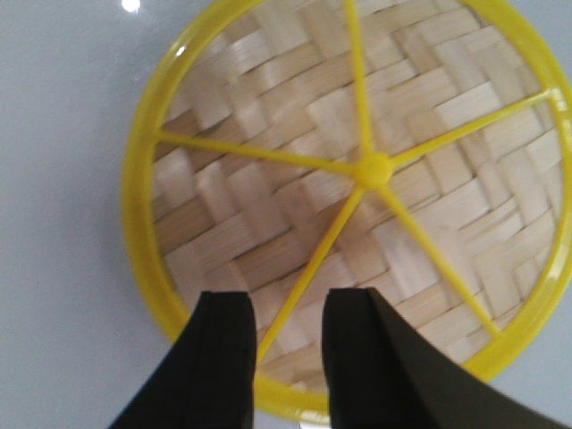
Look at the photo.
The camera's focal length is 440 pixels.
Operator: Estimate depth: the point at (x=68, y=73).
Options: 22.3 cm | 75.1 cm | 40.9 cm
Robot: 22.3 cm
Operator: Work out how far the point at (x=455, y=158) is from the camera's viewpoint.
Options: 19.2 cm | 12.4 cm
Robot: 19.2 cm
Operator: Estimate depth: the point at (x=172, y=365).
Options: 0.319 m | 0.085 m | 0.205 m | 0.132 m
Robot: 0.085 m
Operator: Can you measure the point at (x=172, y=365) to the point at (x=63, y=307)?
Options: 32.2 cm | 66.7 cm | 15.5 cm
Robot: 15.5 cm
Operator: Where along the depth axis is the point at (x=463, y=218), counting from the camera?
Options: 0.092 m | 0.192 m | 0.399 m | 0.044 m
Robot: 0.192 m
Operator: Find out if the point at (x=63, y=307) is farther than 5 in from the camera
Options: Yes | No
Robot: Yes
